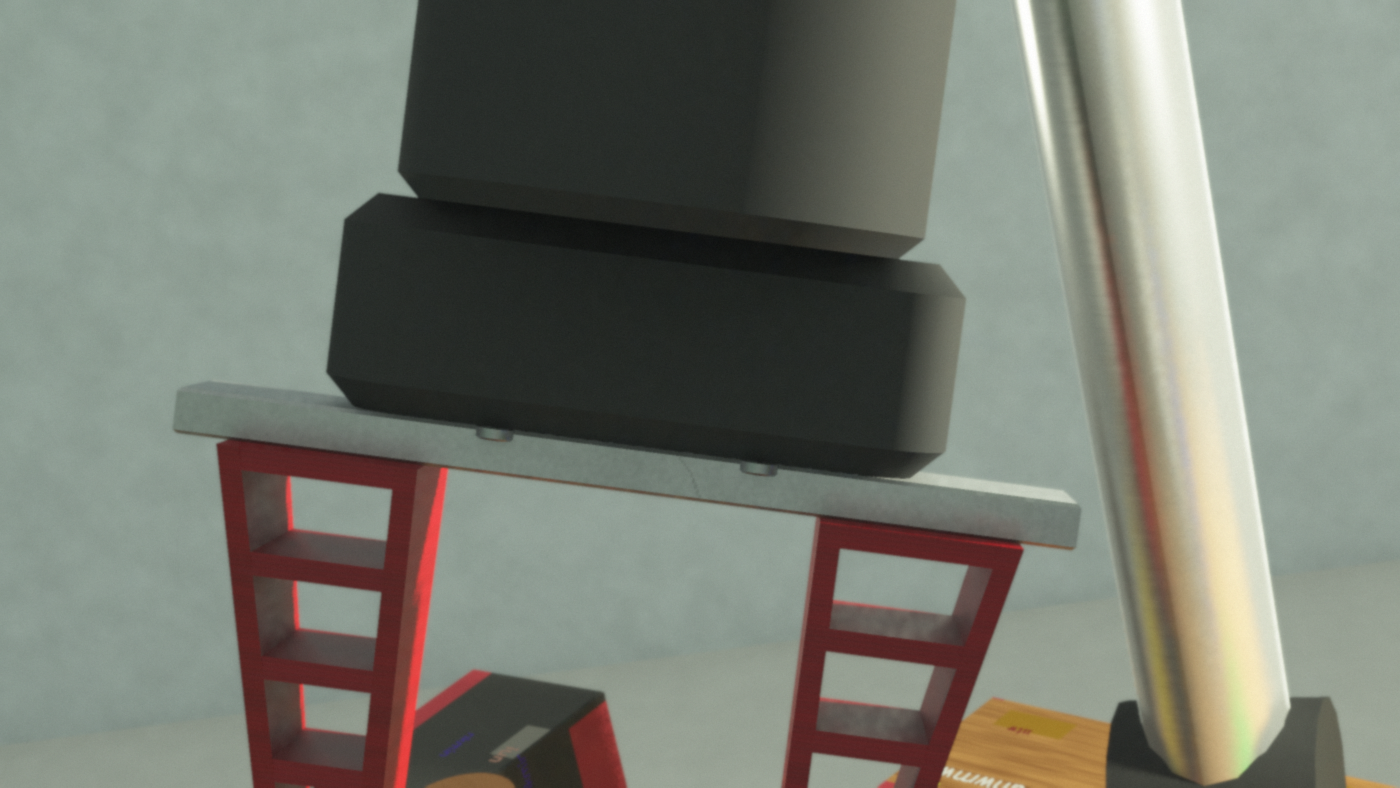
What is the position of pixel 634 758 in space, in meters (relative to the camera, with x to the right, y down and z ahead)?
(-0.076, 0.424, 3.029)

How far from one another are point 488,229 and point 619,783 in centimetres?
66.4

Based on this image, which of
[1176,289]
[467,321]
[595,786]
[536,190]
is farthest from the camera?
[595,786]

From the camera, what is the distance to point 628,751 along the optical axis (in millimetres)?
3048

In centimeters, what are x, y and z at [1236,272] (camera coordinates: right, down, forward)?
(61.7, -14.0, 299.2)

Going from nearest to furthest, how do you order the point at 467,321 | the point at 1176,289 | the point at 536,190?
the point at 536,190 < the point at 467,321 < the point at 1176,289

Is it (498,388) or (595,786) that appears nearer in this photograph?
(498,388)

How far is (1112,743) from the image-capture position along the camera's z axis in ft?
2.59

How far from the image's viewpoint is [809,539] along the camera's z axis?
317.9 centimetres

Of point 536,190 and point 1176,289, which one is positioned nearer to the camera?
point 536,190

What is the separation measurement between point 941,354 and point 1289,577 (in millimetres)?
2875

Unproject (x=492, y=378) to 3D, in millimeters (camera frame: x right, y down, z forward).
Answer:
(-26, -2, 329)

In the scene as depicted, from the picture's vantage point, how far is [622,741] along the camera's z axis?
3.08 meters

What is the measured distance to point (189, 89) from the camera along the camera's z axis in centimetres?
305.6

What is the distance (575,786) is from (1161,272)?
0.35 meters

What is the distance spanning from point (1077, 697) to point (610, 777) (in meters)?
2.04

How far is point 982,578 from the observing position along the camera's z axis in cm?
33.3

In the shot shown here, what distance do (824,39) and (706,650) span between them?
9.731ft

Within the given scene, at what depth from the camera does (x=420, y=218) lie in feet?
1.08

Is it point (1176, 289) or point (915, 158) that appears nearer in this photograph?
point (915, 158)

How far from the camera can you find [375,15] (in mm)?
2996

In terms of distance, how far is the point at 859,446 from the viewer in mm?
328

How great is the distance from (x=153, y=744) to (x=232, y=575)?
3.10 metres
